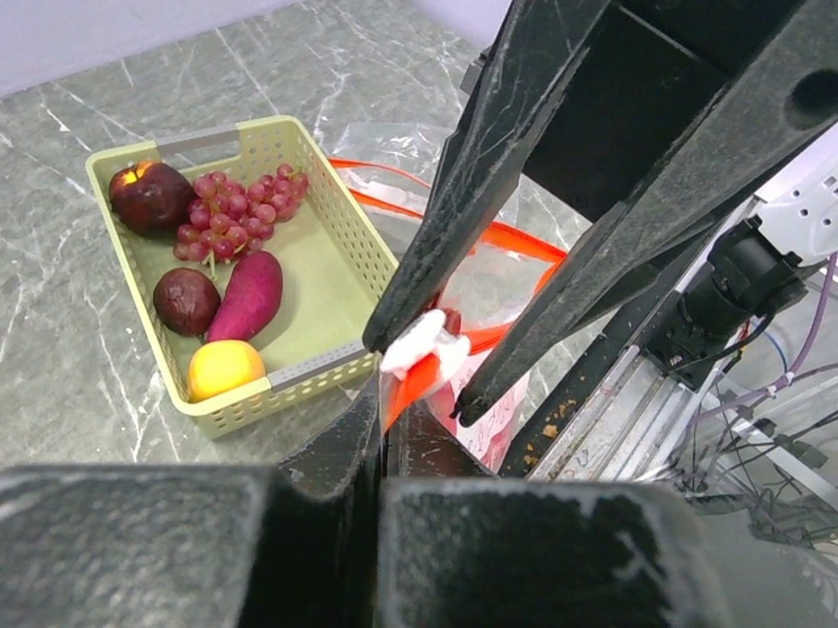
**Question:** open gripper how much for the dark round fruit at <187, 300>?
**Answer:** 2.2 inches.

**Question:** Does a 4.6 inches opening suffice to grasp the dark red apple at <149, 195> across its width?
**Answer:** Yes.

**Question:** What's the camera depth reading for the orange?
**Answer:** 15.9 inches.

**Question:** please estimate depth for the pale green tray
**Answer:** 21.6 inches.

